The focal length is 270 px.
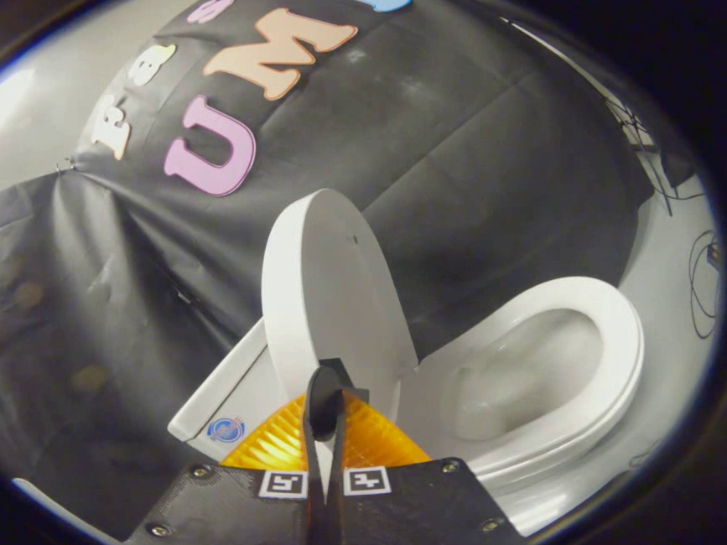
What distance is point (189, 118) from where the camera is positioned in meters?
0.580

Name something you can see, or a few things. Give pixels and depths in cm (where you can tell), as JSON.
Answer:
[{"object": "pale wall", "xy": [33, 121]}, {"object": "light floor", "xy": [671, 264]}, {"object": "toilet lid", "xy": [331, 289]}, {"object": "open bowl", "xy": [519, 373], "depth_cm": 39.6}, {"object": "seat", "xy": [620, 348]}]

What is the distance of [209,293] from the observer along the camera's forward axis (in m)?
0.739

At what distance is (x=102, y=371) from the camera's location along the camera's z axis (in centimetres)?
44.1

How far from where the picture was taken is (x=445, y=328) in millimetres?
758

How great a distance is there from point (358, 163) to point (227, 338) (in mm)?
658

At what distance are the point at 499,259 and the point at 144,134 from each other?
1.198m

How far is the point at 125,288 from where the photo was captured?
579mm

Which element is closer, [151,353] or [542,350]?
[542,350]

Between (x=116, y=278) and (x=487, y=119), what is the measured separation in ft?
3.634

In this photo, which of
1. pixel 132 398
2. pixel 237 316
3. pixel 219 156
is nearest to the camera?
pixel 132 398

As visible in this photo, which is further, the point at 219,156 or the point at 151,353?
the point at 219,156

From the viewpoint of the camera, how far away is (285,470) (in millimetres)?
69

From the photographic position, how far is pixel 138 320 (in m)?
0.563

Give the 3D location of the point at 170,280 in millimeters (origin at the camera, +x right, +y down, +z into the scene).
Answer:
(-599, 18, 710)

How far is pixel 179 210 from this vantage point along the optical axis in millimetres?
732

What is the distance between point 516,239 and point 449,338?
379mm

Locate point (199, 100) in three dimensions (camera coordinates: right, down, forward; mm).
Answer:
(-449, -607, 546)
